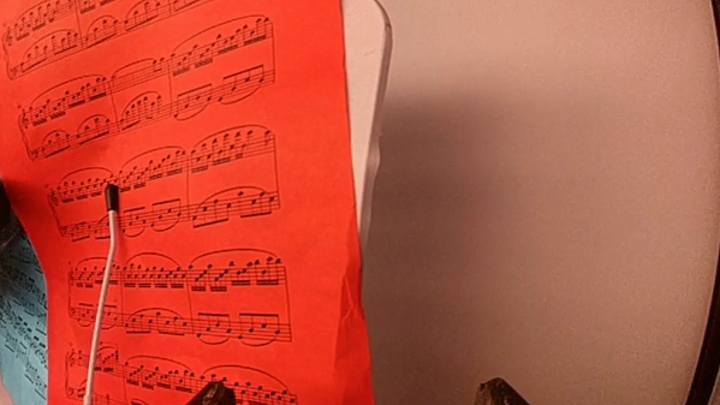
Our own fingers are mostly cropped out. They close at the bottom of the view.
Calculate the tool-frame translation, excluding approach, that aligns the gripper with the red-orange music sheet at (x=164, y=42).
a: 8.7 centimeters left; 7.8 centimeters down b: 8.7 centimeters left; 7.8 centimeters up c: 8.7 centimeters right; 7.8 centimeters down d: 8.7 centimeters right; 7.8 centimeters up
b: 8.7 centimeters left; 7.8 centimeters up
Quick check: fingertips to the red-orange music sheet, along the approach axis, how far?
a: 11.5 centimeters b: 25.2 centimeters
a: 11.5 centimeters
